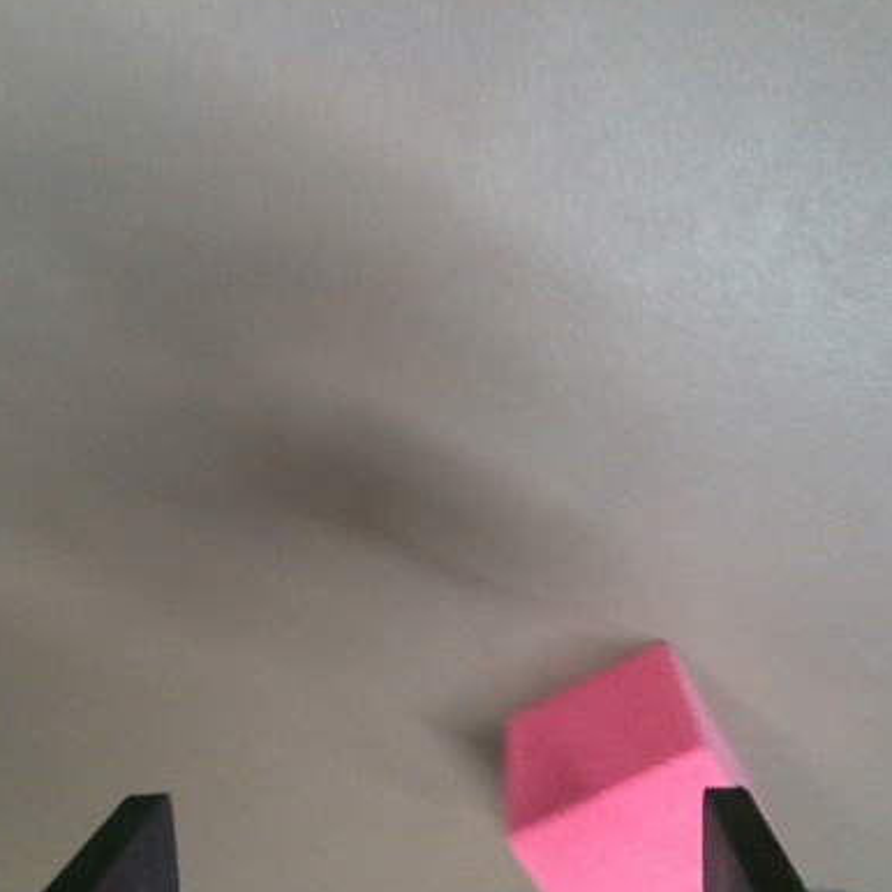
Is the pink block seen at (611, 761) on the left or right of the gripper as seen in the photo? Right
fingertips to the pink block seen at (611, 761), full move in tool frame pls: Right by 1.6 inches / down by 0.9 inches / forward by 2.7 inches
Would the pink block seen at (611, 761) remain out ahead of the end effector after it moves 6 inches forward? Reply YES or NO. NO
